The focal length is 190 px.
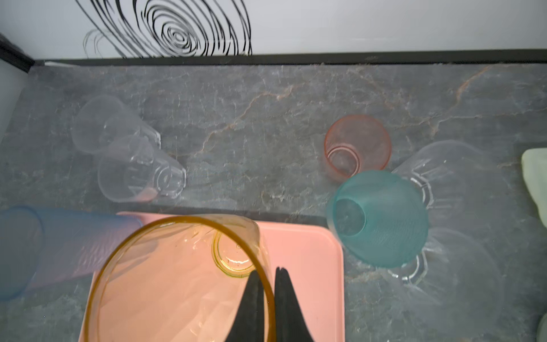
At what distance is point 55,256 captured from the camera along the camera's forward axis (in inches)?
7.40

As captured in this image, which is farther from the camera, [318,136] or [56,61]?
[56,61]

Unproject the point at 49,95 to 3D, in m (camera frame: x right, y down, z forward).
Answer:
(-0.481, -0.154, 0.423)

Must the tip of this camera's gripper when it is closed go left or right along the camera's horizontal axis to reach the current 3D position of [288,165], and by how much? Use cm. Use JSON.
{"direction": "right", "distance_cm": 3.4}

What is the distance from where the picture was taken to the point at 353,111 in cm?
31.2

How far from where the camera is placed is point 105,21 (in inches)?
14.66

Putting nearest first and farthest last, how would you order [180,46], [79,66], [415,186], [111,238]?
[111,238], [415,186], [180,46], [79,66]

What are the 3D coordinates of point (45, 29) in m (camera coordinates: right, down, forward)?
(-0.473, -0.280, 0.407)

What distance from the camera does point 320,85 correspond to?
331mm

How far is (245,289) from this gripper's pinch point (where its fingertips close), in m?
0.018

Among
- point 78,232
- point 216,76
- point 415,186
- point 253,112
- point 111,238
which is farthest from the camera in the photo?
point 216,76

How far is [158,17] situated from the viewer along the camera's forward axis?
35.0 centimetres

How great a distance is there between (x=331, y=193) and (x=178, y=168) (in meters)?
0.261

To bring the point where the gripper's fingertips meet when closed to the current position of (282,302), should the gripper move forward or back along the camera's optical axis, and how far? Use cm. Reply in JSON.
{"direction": "back", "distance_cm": 2.4}

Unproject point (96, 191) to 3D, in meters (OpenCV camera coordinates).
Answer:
(-0.316, 0.039, 0.353)

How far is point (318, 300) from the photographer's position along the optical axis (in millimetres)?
260

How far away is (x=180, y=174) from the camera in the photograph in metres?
0.334

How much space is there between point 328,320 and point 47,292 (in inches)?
18.18

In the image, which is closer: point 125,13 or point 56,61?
point 125,13

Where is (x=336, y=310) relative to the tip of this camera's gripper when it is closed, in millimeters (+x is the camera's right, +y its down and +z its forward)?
(93, 124, 160)

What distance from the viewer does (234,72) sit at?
1.189 ft

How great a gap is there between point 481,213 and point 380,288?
6.51 inches

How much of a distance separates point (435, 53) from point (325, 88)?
0.197 metres

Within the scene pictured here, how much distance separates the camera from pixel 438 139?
0.284 meters

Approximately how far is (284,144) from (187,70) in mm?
246

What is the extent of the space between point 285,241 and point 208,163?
0.577 feet

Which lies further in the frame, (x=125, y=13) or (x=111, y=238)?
(x=125, y=13)
